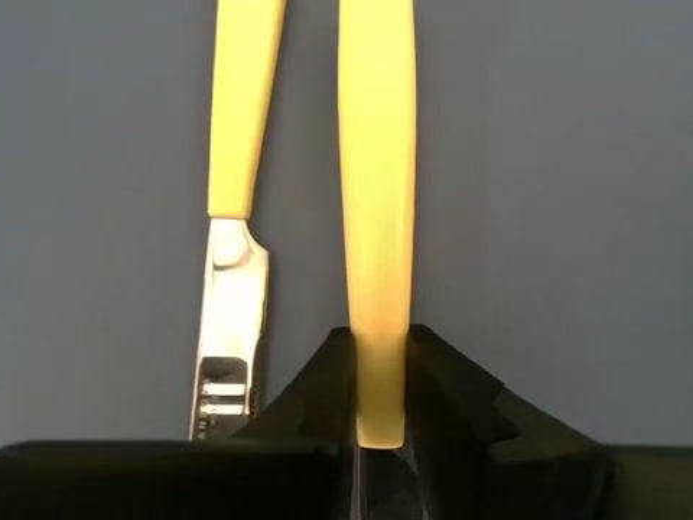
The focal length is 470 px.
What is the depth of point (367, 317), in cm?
9.6
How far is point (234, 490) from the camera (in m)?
0.036
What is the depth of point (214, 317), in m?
0.107
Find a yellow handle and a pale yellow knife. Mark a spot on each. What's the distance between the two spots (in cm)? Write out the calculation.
Yellow handle: pixel (373, 96), depth ≈ 9.1 cm
Pale yellow knife: pixel (228, 383), depth ≈ 10.5 cm
Gap across the image ≈ 6.7 cm
Depth gap = 10.5 − 9.1 = 1.4 cm
Distance = √(gap across the image² + depth gap²) = √(6.7² + 1.4²) = 6.8 cm
